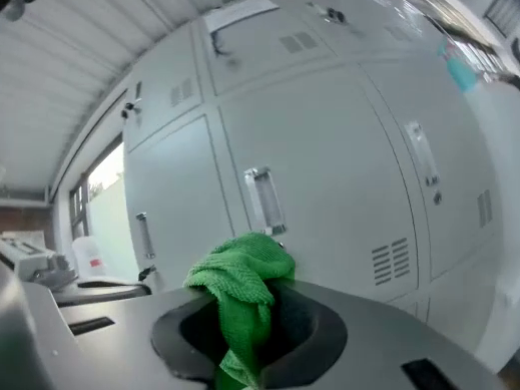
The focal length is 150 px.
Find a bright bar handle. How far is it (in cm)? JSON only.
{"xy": [264, 200], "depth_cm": 23.9}
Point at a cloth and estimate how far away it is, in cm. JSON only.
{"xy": [240, 286], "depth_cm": 7.9}
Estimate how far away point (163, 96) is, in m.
0.307
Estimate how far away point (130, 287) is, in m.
0.116
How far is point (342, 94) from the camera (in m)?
0.207
